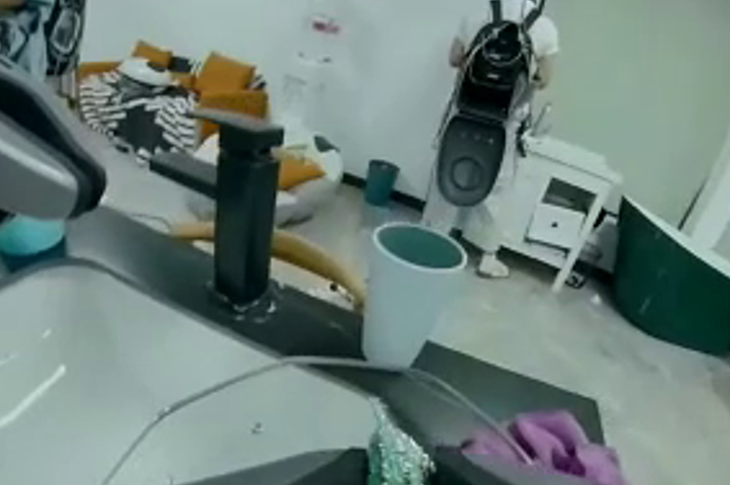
From the image, the width of the white cup near (419, 269) is estimated at 68 millimetres.
Measured end to end, the white cup near (419, 269) is approximately 128 millimetres.
Taking depth into account, the white cup near (419, 269) and the black faucet near (241, 184) are 170 millimetres apart.
